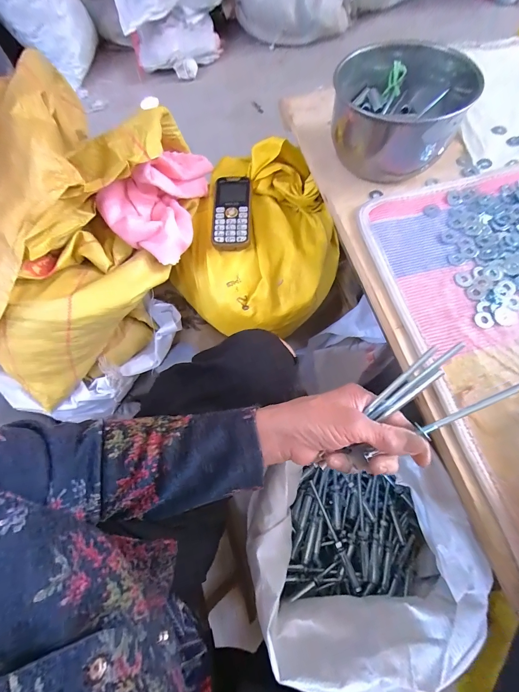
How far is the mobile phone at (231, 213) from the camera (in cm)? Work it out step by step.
Opposite edges: (231, 177), (231, 250)
Real span across the view ≈ 11.3 cm
Span in pixels = 250 - 177 = 73 px
Focal length ≈ 310 px
Distance = focal length * real span / span in pixels = 310 * 11.3 / 73 = 48.0 cm
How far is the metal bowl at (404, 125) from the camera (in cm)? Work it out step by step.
Opposite edges: (333, 86), (484, 86)
Real span across the view ≈ 20.0 cm
Span in pixels = 484 - 333 = 151 px
Distance = focal length * real span / span in pixels = 310 * 20.0 / 151 = 41.1 cm
